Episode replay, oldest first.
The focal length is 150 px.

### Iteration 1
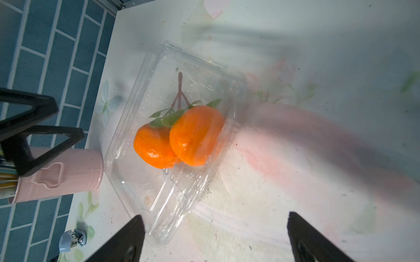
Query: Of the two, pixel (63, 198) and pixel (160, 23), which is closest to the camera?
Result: pixel (160, 23)
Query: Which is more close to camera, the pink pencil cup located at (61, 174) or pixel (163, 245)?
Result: pixel (163, 245)
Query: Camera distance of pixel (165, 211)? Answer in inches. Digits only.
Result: 9.0
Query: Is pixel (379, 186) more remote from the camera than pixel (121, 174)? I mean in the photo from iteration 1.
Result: No

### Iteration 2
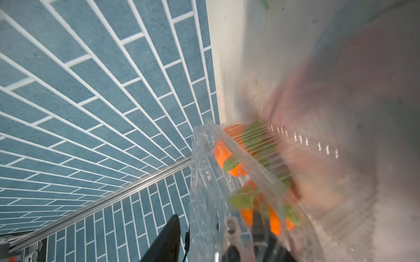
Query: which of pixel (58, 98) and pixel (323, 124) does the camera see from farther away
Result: pixel (58, 98)
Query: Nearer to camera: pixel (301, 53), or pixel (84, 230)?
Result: pixel (301, 53)
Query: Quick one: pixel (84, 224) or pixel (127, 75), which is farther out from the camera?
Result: pixel (84, 224)
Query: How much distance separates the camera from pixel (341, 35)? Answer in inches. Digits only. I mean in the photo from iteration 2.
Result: 2.6
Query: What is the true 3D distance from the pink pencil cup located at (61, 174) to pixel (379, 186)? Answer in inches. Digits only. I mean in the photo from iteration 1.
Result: 17.7
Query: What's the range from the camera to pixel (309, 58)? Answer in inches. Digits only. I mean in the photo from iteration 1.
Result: 6.1
